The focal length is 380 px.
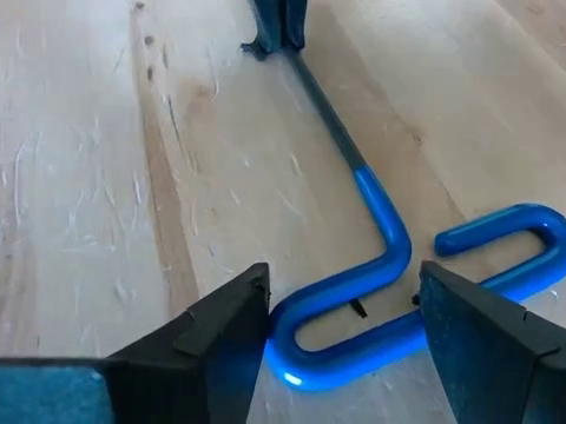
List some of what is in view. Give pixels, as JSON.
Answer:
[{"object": "blue looped handle", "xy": [377, 272]}]

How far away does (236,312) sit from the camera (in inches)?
2.94

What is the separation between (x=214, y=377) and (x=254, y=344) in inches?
0.98

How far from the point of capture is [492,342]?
0.218 feet

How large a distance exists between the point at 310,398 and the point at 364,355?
0.022 m

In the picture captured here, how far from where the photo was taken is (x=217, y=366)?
6.4 centimetres

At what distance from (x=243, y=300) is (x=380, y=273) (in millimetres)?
65

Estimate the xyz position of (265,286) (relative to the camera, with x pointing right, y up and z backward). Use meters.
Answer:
(-0.004, -0.019, -0.096)

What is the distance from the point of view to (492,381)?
67 mm

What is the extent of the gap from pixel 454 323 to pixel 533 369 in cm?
2.5

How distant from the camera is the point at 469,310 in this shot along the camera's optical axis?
74 millimetres

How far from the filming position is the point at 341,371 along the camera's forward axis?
11.4cm

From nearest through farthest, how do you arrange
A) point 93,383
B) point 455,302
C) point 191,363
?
point 93,383
point 191,363
point 455,302

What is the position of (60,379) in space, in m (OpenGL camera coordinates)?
(-0.020, -0.015, -0.036)

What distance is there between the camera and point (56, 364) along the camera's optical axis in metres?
0.036

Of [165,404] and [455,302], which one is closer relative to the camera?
[165,404]

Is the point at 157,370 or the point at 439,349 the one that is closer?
the point at 157,370

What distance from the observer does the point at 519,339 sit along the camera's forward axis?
2.37 inches
